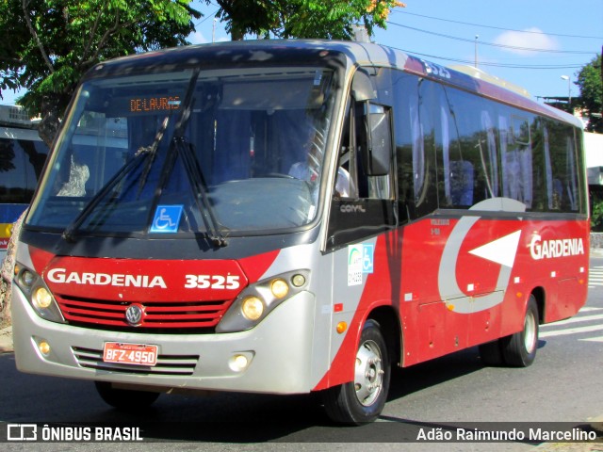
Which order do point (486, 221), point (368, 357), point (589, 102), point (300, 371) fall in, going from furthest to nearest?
1. point (589, 102)
2. point (486, 221)
3. point (368, 357)
4. point (300, 371)

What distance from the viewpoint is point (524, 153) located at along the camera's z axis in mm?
11055

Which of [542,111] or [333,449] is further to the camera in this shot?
[542,111]

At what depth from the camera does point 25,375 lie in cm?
959

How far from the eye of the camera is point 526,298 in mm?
10672

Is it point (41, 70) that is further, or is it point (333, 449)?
point (41, 70)

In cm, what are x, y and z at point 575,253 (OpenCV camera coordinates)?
(382, 39, 1234)

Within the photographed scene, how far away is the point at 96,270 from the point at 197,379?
1.11 meters

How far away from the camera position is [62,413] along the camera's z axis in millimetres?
7746

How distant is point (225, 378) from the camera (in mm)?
6141

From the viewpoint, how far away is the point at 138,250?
6.41m

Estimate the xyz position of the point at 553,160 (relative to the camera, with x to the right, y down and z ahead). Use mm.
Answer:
(3427, -890, 12039)

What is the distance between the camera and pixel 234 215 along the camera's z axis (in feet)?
20.9

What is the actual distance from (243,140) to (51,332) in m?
2.03

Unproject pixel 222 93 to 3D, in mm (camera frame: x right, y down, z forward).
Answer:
(-615, -1035, 6922)

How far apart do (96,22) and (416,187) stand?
5.67 meters

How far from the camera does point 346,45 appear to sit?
23.6ft

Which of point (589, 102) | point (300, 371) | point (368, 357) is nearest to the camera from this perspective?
point (300, 371)

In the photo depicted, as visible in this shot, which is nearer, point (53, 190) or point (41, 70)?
point (53, 190)

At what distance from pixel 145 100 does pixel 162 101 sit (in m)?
0.18

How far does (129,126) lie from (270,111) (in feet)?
3.86

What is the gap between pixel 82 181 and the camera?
7059mm

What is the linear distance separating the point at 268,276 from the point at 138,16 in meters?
6.80
